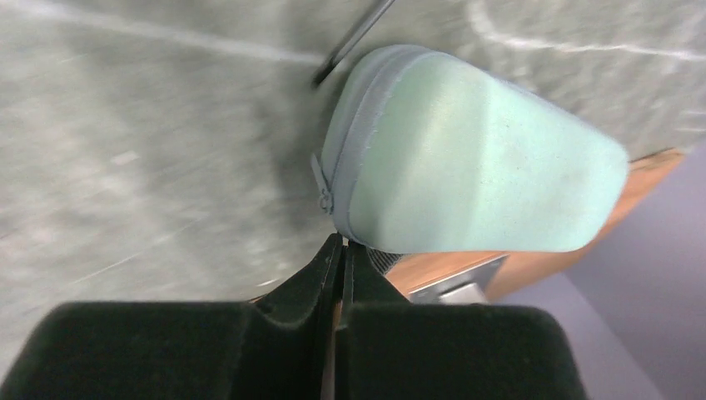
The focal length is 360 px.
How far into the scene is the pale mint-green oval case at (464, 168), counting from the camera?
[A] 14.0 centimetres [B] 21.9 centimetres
[A]
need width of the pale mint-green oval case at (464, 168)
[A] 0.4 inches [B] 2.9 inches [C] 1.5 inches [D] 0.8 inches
[B]
